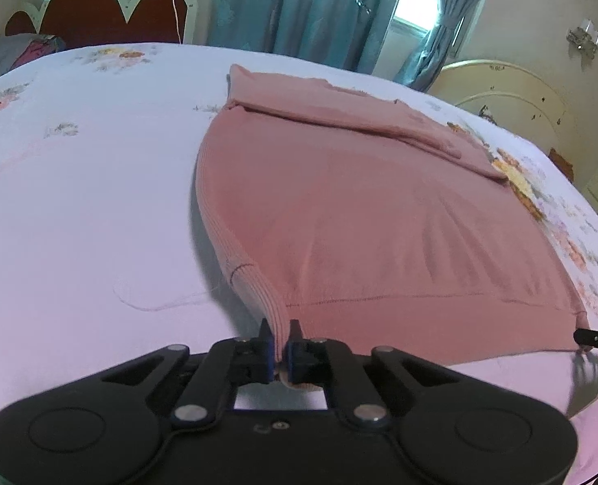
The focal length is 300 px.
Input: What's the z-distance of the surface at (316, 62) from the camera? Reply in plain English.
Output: 133.3 centimetres or so.
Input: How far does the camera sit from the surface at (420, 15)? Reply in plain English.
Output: Looks like 119.6 centimetres.
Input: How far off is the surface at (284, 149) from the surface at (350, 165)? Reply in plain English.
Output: Close to 7.0 centimetres.
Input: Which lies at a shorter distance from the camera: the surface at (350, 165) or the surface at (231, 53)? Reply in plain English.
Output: Looks like the surface at (350, 165).
